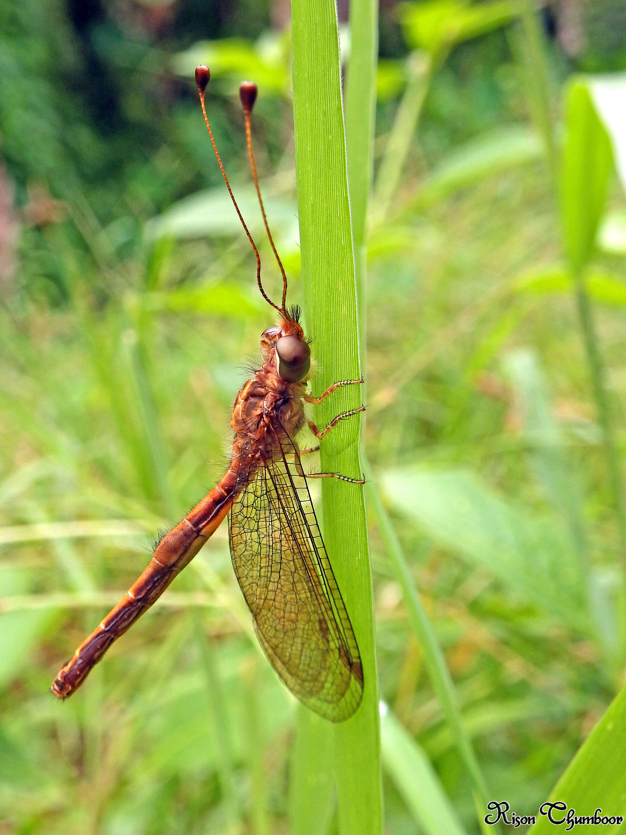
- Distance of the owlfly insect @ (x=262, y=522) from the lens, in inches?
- 2.8 in
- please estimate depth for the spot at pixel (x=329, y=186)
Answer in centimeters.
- 4.9 cm
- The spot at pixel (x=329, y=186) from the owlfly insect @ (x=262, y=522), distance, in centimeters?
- 3.1 cm
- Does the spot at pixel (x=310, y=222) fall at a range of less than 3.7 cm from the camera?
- no
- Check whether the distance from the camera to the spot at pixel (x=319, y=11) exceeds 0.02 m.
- yes
